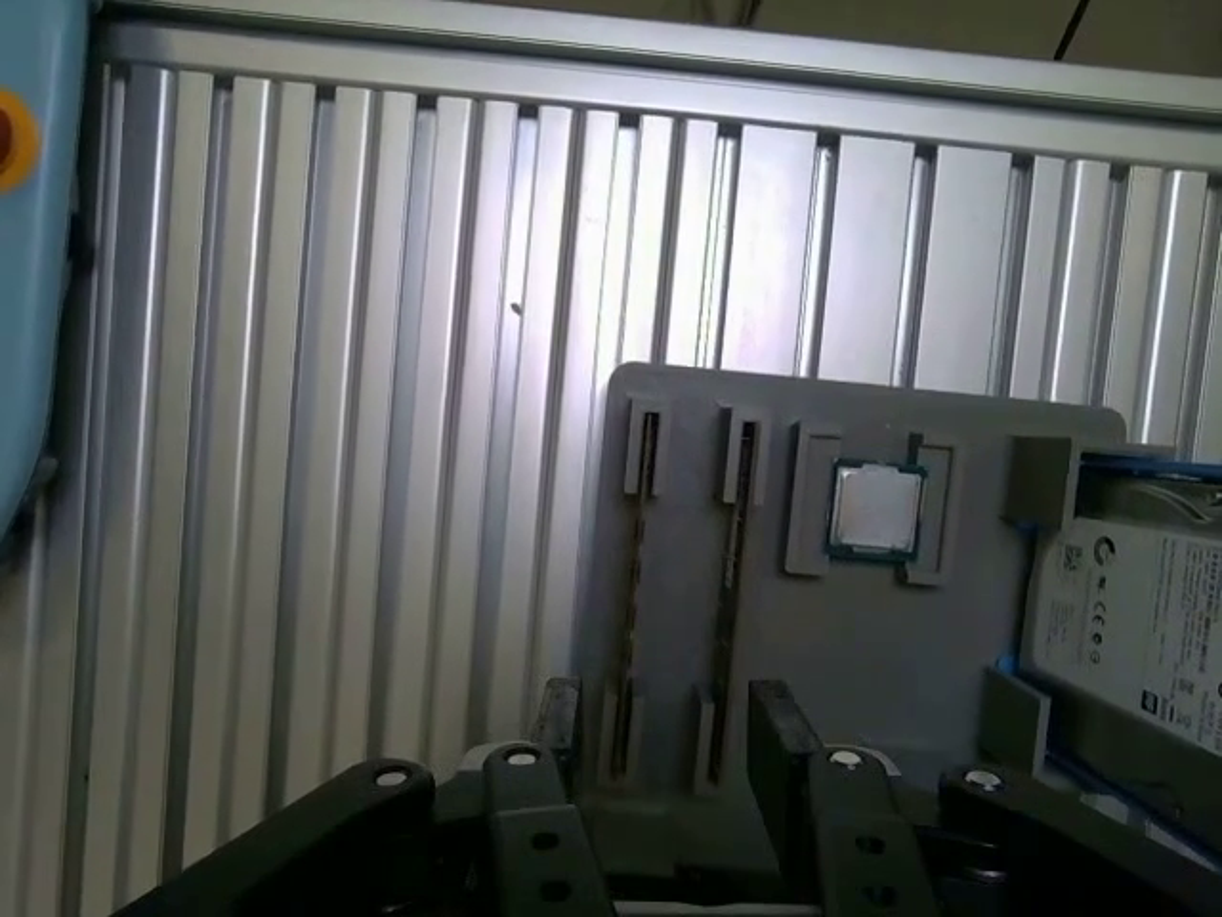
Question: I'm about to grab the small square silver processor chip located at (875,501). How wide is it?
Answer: Roughly 0.033 meters

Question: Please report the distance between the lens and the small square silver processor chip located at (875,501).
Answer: Roughly 0.283 meters

